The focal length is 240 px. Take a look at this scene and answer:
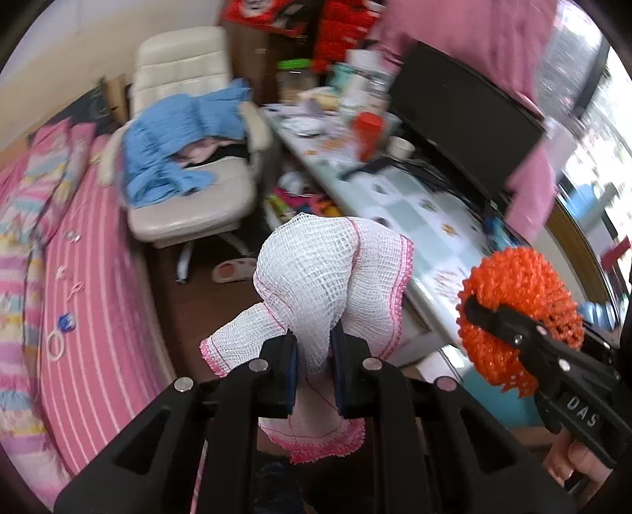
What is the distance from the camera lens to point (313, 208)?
78.3 centimetres

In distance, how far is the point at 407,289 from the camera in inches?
19.37

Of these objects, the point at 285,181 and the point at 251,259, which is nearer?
the point at 285,181

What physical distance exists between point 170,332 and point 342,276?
3.797 feet

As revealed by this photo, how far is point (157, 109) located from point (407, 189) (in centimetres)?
100.0

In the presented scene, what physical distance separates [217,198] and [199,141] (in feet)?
1.02

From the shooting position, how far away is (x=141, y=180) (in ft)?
2.38

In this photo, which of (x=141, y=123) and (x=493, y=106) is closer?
(x=493, y=106)

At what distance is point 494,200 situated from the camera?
22.21 inches

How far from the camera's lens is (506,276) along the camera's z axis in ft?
0.31

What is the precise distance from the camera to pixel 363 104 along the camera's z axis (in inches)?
26.35

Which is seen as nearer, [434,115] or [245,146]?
[434,115]

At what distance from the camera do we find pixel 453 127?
1.869 ft

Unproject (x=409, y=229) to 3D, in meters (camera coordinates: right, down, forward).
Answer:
(0.231, -0.066, 0.552)

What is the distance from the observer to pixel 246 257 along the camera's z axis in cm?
120.5

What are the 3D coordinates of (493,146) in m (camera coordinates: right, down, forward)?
(0.512, -0.316, 0.498)

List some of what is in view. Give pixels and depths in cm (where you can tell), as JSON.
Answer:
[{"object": "cream chair", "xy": [214, 192], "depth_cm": 83.0}, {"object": "pink striped bed", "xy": [87, 316]}, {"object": "white ring", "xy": [54, 345]}, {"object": "monitor", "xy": [466, 119], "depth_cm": 52.6}, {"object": "cluttered desk", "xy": [419, 206], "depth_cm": 61.6}]

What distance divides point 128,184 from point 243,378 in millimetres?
992
